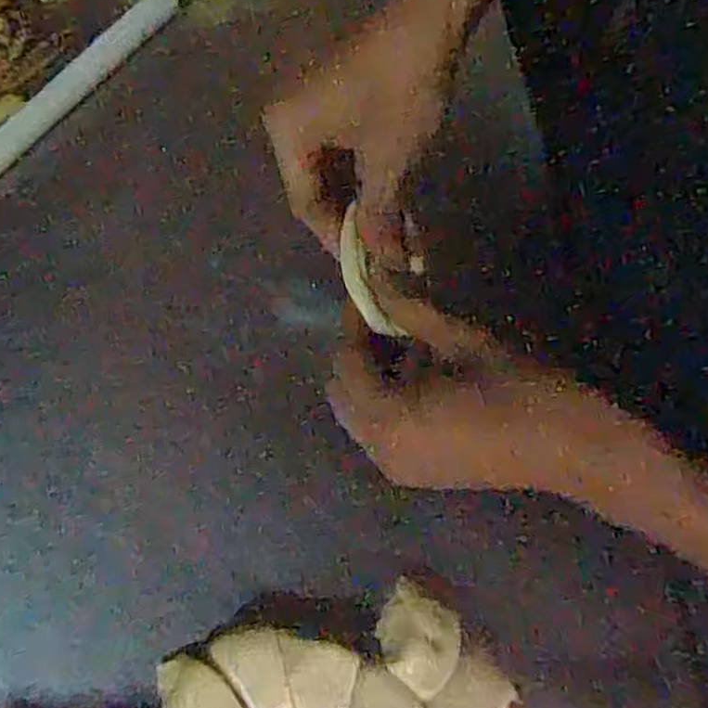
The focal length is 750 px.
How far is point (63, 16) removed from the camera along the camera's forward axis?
497 mm

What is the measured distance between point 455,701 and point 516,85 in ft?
1.02

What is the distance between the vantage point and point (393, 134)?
1.178ft

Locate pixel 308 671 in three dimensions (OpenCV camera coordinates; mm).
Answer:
(-27, 170, 412)

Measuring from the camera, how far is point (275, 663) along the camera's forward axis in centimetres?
41.2

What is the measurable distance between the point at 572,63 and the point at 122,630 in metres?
0.37

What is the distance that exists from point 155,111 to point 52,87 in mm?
75

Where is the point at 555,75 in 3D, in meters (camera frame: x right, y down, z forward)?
(0.083, -0.119, 0.331)

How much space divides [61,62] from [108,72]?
33 millimetres

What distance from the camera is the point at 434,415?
366 millimetres

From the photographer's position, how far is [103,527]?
0.44m

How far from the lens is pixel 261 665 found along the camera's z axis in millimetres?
411

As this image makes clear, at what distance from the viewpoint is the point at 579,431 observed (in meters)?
0.35

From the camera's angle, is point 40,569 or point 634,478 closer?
point 634,478

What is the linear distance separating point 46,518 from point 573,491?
29.4 centimetres

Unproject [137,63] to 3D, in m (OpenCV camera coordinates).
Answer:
(-0.152, -0.205, 0.500)

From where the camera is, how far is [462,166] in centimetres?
35.5

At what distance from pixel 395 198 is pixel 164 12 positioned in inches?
10.39

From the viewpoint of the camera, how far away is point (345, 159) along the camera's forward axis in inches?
14.42

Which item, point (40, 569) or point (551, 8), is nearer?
point (551, 8)
